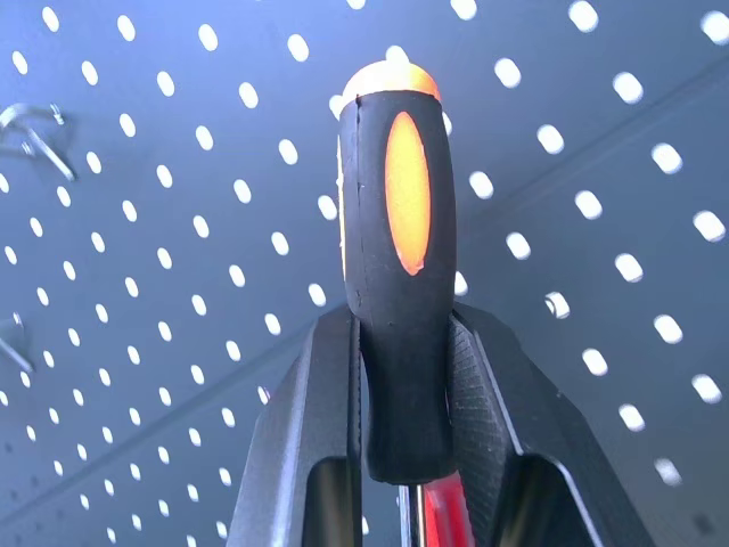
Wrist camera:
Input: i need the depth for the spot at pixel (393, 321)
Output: Approx. 8.2 centimeters.
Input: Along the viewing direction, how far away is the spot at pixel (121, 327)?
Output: Approx. 19.8 centimeters.
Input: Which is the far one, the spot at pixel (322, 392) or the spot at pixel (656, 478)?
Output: The spot at pixel (656, 478).
